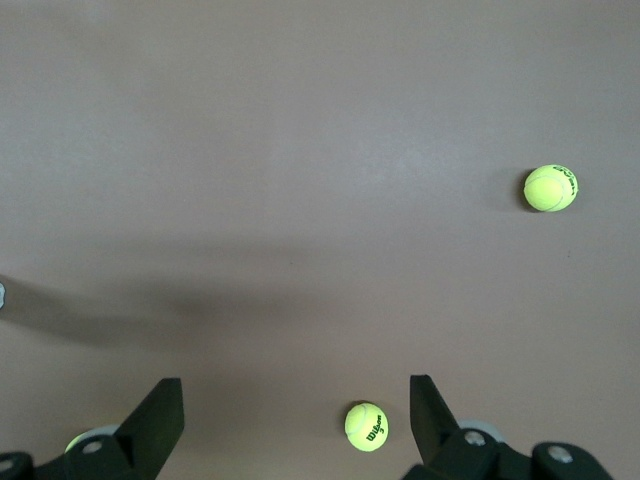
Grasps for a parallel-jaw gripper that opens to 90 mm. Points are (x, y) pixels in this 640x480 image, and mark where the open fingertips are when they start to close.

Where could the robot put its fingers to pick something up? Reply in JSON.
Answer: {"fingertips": [[339, 426], [393, 421]]}

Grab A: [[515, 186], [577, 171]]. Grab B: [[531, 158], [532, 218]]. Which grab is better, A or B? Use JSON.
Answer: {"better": "A", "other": "slips"}

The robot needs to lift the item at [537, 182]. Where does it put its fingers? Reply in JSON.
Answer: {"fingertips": [[546, 217], [548, 158]]}

